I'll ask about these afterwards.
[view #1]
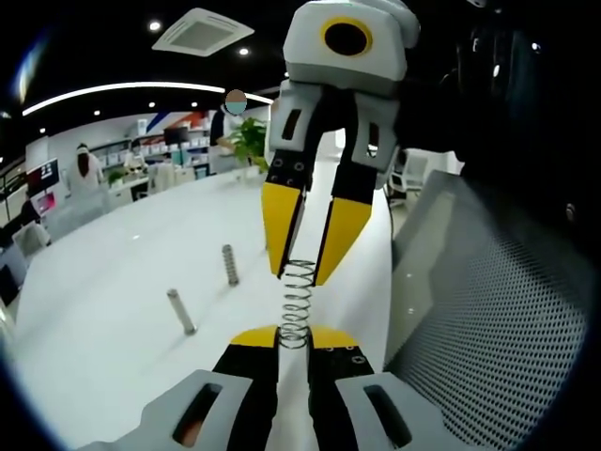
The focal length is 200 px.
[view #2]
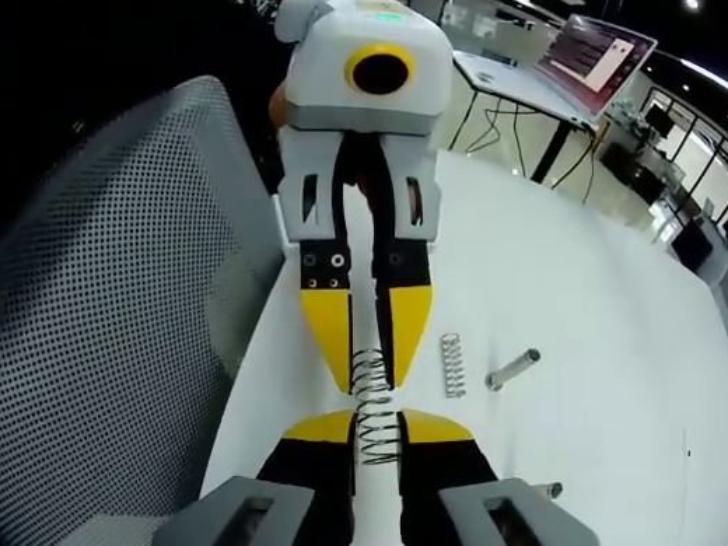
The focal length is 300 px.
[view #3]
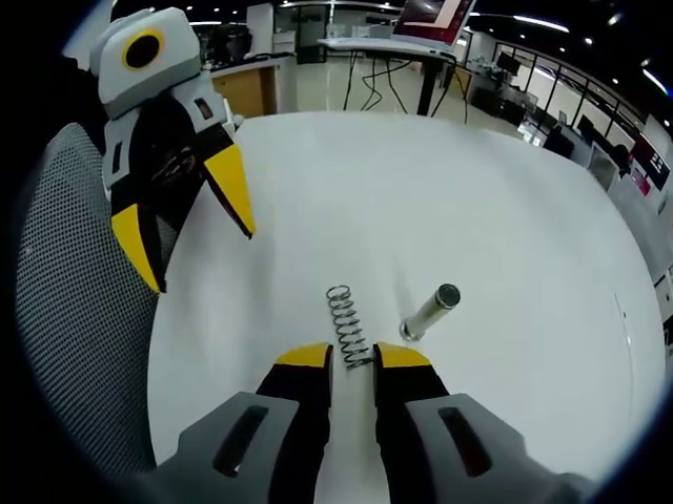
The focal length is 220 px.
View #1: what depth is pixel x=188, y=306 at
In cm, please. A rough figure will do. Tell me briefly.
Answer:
Approximately 21 cm.
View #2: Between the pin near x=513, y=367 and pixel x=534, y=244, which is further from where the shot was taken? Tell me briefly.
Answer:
Pixel x=534, y=244.
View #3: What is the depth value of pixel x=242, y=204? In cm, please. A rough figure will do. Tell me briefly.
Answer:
Around 10 cm.
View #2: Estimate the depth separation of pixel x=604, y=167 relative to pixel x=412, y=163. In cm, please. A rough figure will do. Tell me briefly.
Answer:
Roughly 296 cm farther from the camera.
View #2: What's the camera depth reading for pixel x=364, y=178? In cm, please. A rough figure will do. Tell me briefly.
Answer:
Its depth is about 18 cm.
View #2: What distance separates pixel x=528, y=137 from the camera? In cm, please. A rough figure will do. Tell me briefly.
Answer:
The depth is 255 cm.
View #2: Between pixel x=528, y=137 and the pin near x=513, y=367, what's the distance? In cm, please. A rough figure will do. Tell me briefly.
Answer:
roughly 323 cm
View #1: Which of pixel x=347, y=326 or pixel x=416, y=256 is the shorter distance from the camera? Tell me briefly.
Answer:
It looks like pixel x=347, y=326 is nearer.
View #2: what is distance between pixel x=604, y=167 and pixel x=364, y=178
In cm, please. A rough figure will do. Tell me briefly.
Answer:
Estimated: 484 cm.
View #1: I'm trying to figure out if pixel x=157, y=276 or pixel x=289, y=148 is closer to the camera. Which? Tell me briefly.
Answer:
Pixel x=289, y=148 is closer.
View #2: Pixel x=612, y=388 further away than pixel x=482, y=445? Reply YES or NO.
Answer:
YES.
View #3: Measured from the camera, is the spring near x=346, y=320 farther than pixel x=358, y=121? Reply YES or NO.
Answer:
NO.
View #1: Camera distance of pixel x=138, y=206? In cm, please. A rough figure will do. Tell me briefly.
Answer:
Pixel x=138, y=206 sits about 73 cm away.
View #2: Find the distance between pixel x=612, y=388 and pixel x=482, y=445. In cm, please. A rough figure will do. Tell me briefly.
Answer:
roughly 19 cm
